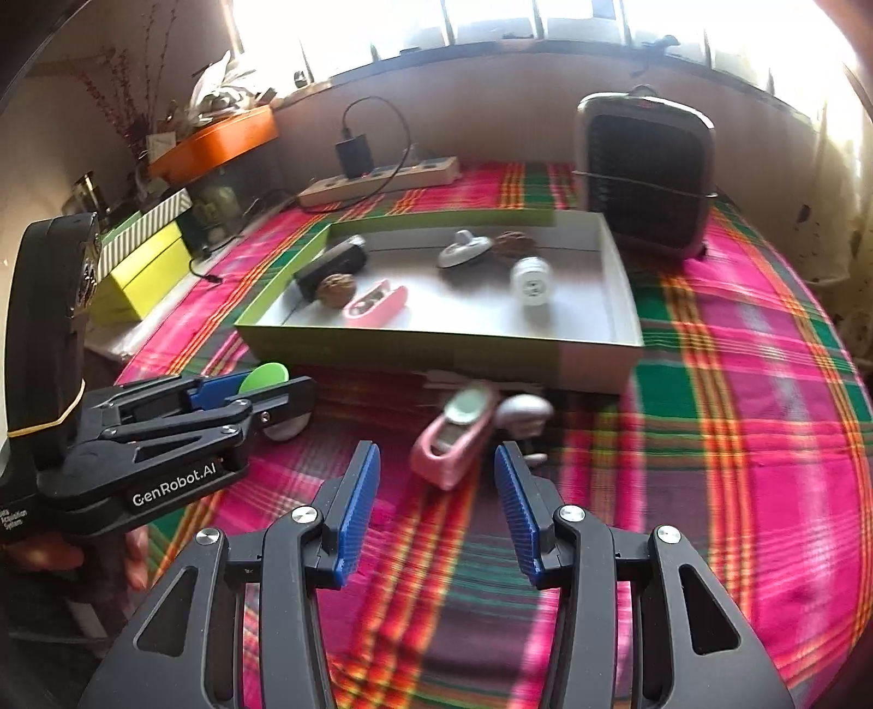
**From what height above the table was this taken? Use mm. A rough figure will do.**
139 mm.

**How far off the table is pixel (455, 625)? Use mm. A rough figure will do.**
0 mm.

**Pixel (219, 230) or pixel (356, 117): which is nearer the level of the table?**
Pixel (219, 230).

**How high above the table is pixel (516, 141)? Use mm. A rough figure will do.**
35 mm.

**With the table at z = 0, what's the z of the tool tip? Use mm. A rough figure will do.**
21 mm.

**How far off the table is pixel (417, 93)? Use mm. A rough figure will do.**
138 mm.

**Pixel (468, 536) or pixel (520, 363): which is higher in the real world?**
Pixel (520, 363).

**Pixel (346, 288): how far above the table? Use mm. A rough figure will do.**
20 mm.

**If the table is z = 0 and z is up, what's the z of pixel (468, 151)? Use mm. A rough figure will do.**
20 mm.

